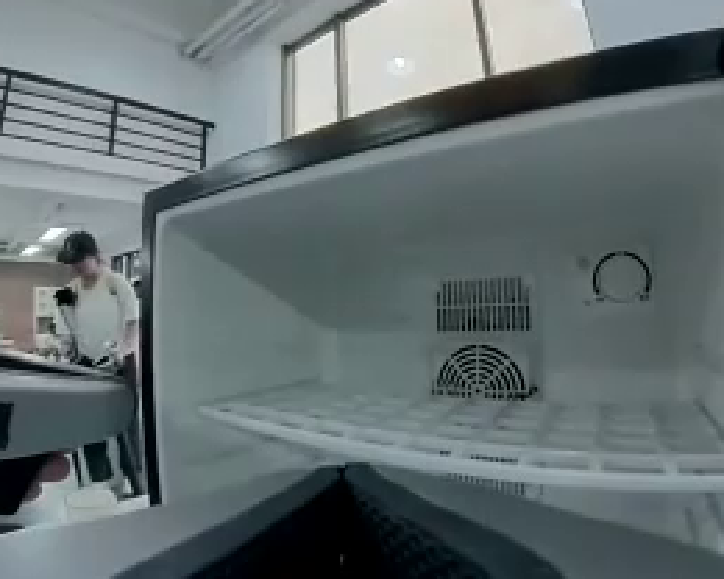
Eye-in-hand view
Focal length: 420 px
How far away from the viewer does the surface at 438,307 sit in inches? Digits only.
15.6
How far is the surface at 307,304 from where the picture was taken in inches? Digits only.
17.1
How far back from the lens is the surface at 279,93 in inches? Digits only.
182.9
